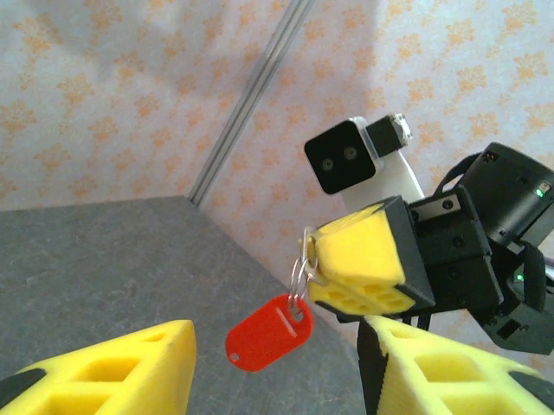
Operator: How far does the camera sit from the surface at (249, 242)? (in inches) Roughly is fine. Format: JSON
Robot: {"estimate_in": 36}
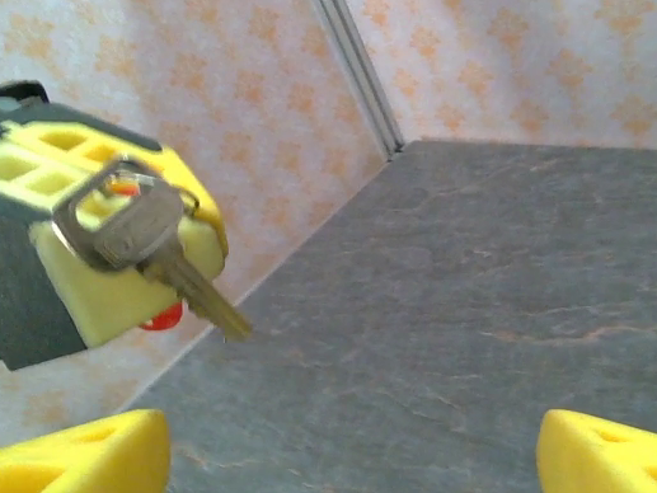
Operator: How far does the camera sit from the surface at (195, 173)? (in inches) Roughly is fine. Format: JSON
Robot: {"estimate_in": 29}
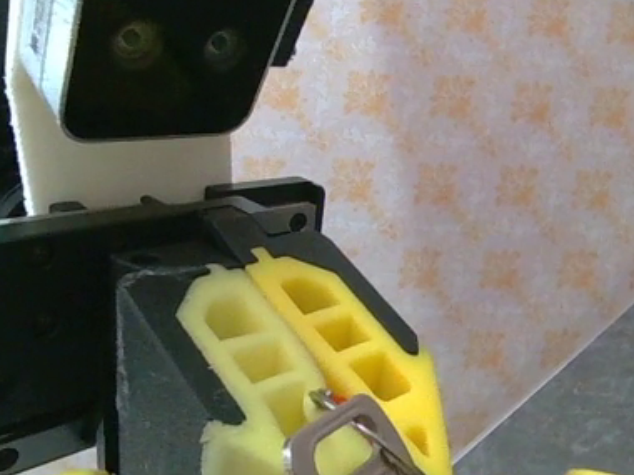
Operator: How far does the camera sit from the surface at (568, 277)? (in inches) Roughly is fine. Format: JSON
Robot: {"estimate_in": 29}
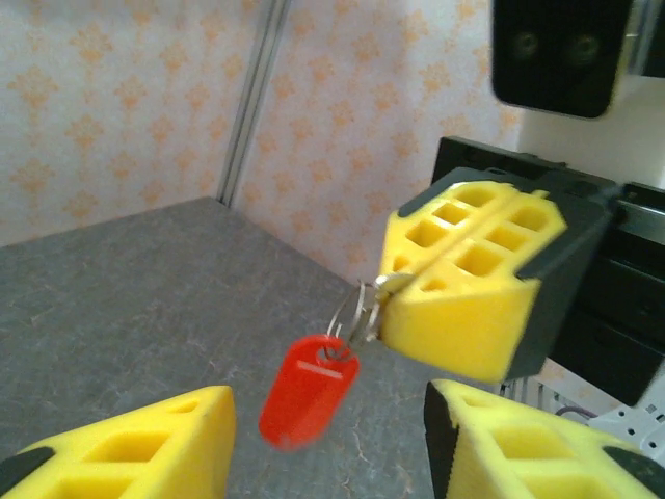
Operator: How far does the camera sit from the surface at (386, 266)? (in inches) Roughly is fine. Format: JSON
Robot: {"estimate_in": 5}
